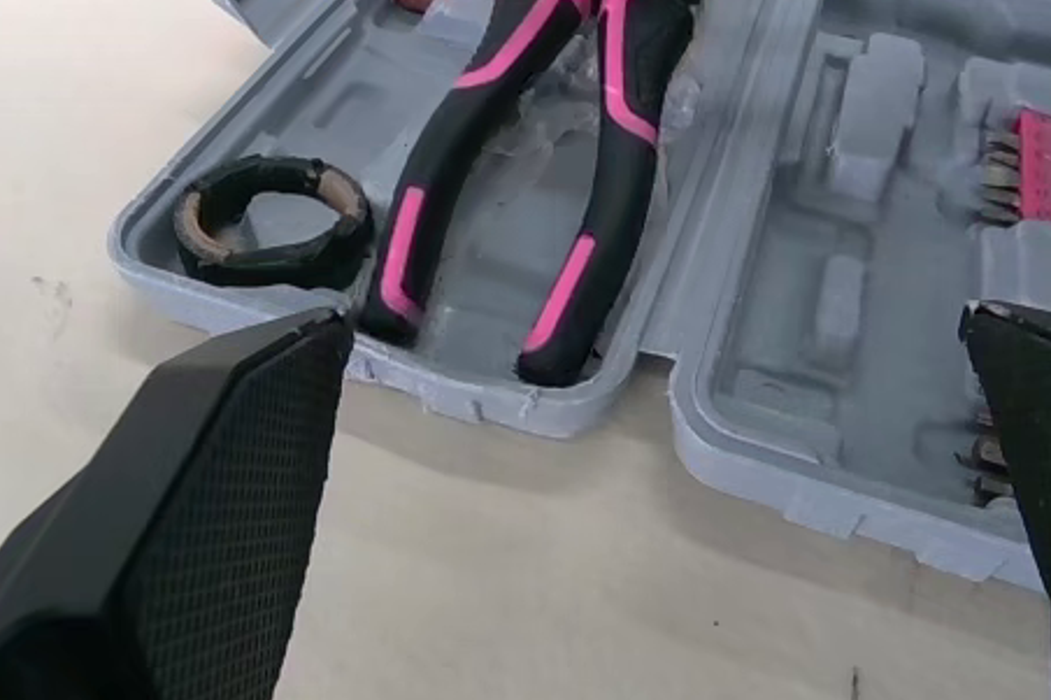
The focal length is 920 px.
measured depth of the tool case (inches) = 8.7
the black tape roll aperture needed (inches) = 1.7
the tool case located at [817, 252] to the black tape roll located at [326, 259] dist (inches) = 4.5
